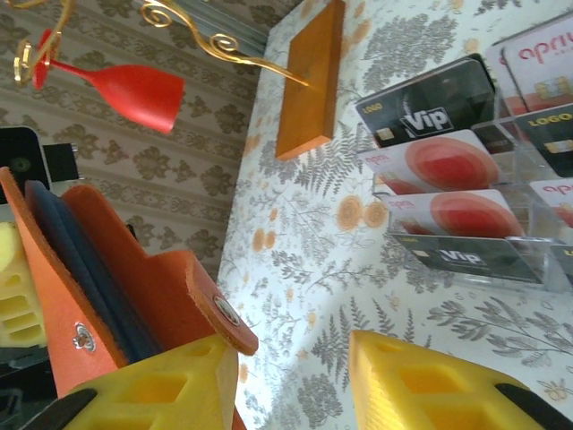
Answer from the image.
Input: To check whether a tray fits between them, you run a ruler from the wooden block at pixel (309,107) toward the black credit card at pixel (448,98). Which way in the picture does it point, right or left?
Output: Right
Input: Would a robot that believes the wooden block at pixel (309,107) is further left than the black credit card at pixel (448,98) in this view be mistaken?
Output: No
